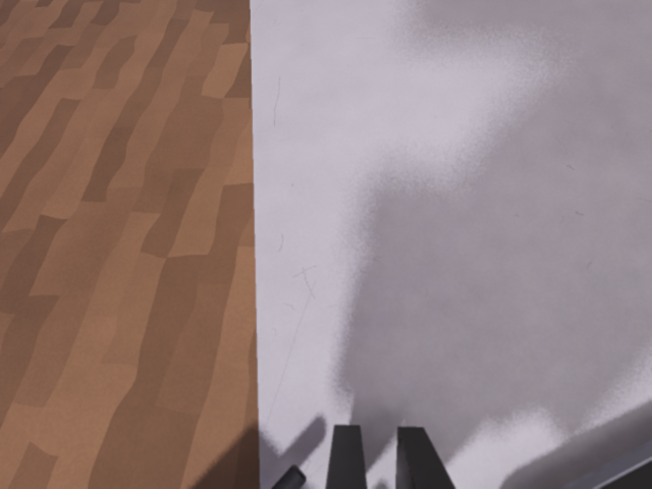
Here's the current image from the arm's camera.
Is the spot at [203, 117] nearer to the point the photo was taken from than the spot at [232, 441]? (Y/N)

N

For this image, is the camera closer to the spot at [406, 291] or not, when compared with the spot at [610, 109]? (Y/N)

Y

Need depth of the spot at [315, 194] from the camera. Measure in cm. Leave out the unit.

13.2

